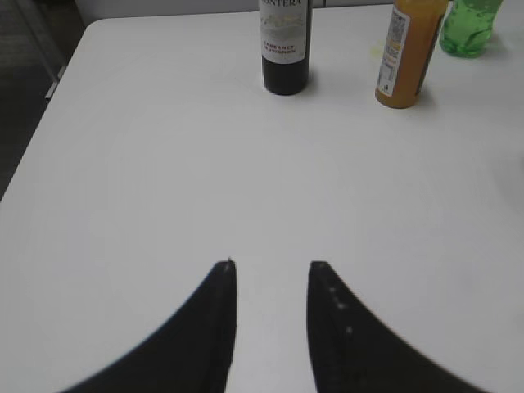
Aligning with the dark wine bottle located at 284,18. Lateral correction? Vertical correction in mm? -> Right: 17 mm / up: 88 mm.
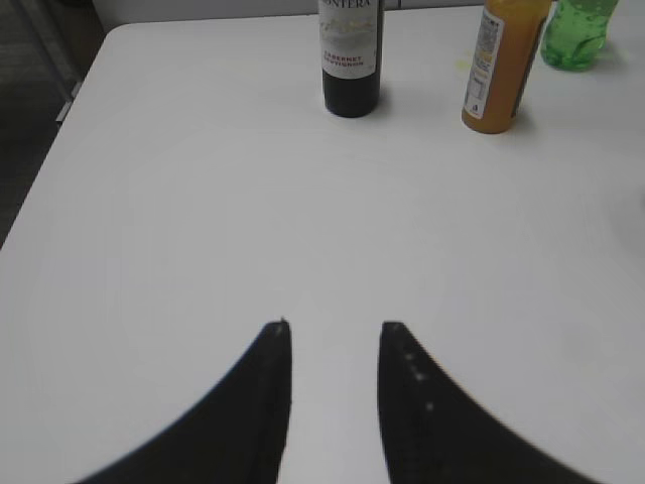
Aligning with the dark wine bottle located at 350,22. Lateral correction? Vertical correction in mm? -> Right: 17 mm / up: 88 mm.
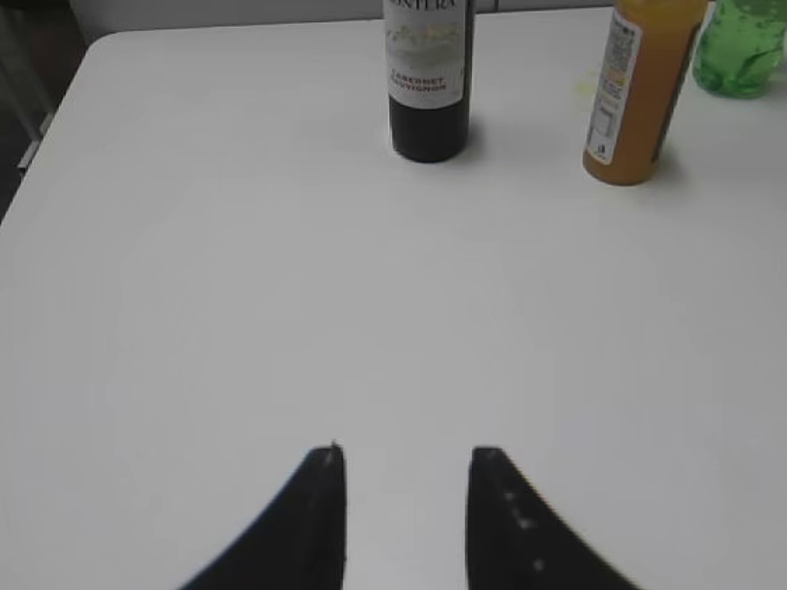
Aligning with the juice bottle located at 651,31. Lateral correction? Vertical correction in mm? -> Right: 148 mm / up: 86 mm.
